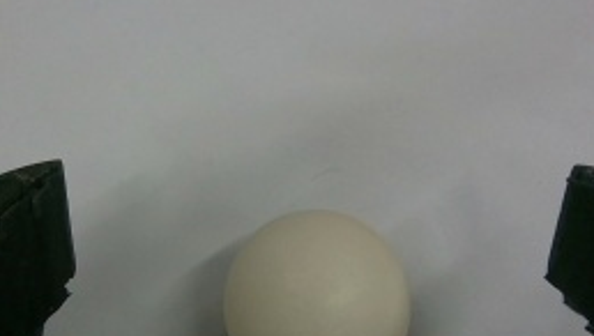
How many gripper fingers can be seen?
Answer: Two
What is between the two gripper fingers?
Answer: A pale, rounded object is between the gripper fingers.
Depth reading at point [72, 111]? Reply in plain English.
Answer: The depth of point [72, 111] is 6.1 inches.
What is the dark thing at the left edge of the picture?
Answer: It is one of the gripper's fingers.
I need the actual distance from the ball near [318, 304] to point [72, 111], not the on-screen one. Reply in plain English.
Answer: Taking depth into account, the ball near [318, 304] and point [72, 111] are 4.2 inches apart.
Can you tell me whether the table near [420, 28] or the ball near [318, 304] is closer to the camera? Reply in plain English.
Answer: Comparing the table near [420, 28] and the ball near [318, 304], the smaller distance from the camera belongs to the ball.
